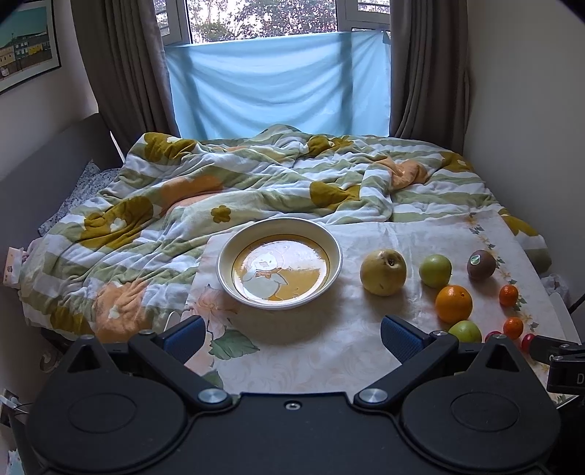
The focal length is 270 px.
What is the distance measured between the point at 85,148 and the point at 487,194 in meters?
1.908

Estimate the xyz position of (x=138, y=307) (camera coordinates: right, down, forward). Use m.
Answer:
(-0.414, 0.139, 0.642)

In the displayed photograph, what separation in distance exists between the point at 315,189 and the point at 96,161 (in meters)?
1.228

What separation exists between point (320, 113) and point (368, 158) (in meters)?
0.592

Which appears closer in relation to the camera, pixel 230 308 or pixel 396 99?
pixel 230 308

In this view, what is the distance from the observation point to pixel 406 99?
123.3cm

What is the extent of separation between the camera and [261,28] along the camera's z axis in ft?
3.578

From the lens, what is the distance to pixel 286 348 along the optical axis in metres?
0.343

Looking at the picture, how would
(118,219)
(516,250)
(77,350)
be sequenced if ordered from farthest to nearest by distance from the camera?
(118,219)
(516,250)
(77,350)

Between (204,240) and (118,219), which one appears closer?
(204,240)

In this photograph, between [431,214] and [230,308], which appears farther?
[431,214]

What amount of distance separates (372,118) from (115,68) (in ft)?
5.063

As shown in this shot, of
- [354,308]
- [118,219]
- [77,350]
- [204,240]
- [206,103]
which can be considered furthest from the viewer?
[206,103]

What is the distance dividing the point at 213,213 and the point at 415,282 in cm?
64.1

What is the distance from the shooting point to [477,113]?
3.328 feet

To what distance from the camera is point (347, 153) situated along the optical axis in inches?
43.81

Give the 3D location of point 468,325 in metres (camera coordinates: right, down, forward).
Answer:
(0.225, 0.090, 0.289)

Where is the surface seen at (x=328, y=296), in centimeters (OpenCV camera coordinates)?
(5.2, 6.0, 39.7)

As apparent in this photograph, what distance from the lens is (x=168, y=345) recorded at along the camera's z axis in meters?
0.102

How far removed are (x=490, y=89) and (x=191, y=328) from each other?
1461mm

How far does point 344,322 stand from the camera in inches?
14.34

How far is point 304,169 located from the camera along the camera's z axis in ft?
3.555

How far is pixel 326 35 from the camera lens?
1.105 meters
